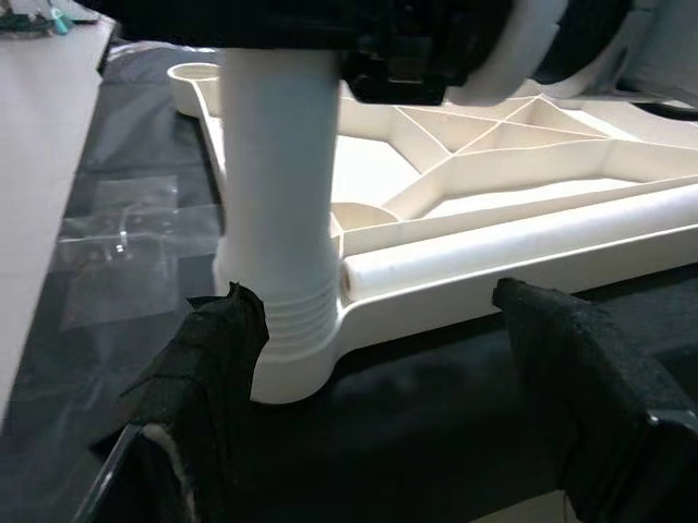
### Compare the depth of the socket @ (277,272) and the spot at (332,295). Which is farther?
The spot at (332,295)

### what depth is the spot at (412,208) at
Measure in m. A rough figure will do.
About 0.28 meters

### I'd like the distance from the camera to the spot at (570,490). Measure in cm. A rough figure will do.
About 7 centimeters

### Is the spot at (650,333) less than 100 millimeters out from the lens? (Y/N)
N

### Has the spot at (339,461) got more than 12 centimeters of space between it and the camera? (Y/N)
Y

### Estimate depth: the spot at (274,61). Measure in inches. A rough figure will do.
About 4 inches

